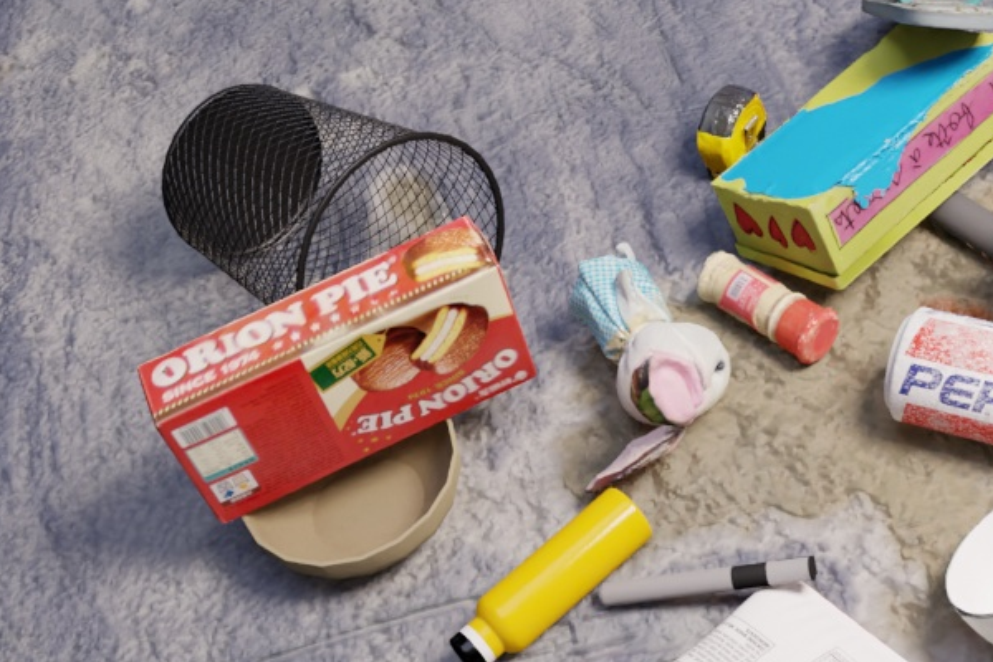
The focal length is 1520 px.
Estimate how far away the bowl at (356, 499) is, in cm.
104.2
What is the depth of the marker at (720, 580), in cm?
95.6
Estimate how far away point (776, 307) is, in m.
1.069
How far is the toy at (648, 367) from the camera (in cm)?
106.6
